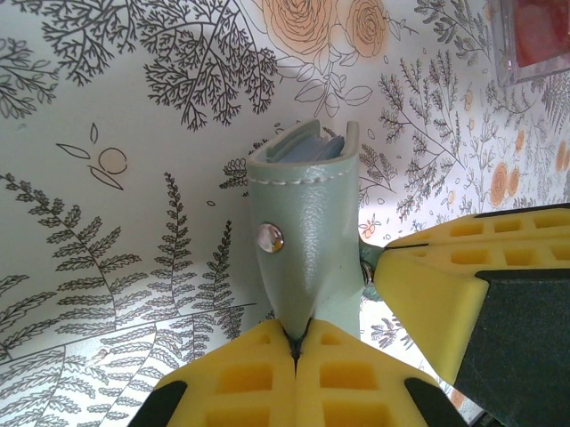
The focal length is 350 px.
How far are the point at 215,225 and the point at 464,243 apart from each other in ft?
0.267

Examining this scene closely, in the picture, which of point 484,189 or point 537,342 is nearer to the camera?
point 537,342

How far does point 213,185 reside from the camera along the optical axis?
0.387 ft

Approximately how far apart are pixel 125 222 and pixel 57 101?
0.035 m

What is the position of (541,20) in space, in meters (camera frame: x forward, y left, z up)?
(0.238, -0.175, 0.134)

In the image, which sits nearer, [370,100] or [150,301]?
[150,301]

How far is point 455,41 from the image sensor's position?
0.211 m

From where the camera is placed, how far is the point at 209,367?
70 millimetres

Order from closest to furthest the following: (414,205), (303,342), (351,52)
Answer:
(303,342), (351,52), (414,205)

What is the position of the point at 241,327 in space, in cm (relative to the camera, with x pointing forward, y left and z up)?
(13.6, 1.8, -4.5)

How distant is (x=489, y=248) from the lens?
3.92 inches

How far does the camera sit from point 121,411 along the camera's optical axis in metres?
0.109

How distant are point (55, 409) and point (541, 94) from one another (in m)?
0.445

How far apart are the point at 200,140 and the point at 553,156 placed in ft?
1.536

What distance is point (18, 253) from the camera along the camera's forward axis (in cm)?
8.5

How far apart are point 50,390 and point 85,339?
15mm

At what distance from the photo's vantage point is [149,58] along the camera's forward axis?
9.7 centimetres

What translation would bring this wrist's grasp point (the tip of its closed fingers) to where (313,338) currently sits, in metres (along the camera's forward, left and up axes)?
(-0.014, -0.004, 0.006)

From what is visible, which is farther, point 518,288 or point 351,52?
point 351,52

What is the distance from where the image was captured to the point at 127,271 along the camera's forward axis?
0.103m

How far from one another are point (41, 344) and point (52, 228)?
32 millimetres

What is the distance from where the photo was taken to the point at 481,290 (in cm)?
8.5

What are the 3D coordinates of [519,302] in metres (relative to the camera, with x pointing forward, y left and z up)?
(0.082, -0.055, -0.021)

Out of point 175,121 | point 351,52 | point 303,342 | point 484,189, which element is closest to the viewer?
point 303,342

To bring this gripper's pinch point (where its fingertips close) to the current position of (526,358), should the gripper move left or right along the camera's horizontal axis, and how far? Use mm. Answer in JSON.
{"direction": "right", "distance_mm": 57}

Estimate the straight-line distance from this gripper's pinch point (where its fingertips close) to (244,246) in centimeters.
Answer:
4.7

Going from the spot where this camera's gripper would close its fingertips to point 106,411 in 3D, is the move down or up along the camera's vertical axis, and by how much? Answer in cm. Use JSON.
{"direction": "down", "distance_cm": 2.7}
